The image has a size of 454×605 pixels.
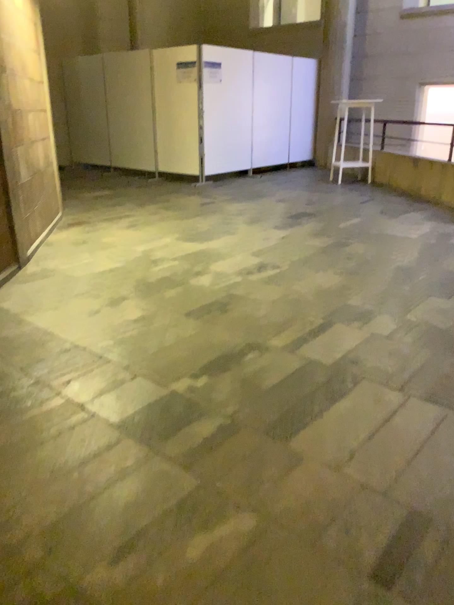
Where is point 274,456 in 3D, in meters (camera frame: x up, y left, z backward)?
(-0.52, -0.16, -1.64)

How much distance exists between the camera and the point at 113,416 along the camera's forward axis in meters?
1.85

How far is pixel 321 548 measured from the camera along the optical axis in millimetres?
1295

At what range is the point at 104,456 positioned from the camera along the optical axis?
163 cm

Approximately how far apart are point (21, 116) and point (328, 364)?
2.96 m

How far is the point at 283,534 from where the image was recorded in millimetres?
1339

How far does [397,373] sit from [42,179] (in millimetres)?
3476

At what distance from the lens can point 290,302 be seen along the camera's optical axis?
115 inches

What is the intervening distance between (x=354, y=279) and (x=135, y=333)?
5.18ft

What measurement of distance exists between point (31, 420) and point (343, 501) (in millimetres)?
1116

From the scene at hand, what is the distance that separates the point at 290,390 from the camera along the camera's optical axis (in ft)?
6.65

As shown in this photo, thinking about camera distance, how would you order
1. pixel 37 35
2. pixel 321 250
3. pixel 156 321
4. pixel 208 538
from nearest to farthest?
pixel 208 538 < pixel 156 321 < pixel 321 250 < pixel 37 35

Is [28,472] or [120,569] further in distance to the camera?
[28,472]

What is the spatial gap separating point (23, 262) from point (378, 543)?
3014 millimetres

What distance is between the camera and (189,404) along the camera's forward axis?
193 cm

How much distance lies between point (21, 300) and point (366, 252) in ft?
8.27

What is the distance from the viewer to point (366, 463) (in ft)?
5.28

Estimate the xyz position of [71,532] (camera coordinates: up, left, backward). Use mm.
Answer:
(-631, 415, -1343)

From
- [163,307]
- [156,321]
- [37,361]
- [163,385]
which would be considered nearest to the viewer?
[163,385]

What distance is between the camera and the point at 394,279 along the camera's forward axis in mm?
3334

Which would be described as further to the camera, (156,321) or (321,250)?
(321,250)

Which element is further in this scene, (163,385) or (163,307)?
(163,307)

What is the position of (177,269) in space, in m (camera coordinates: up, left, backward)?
(0.18, 0.34, -3.48)
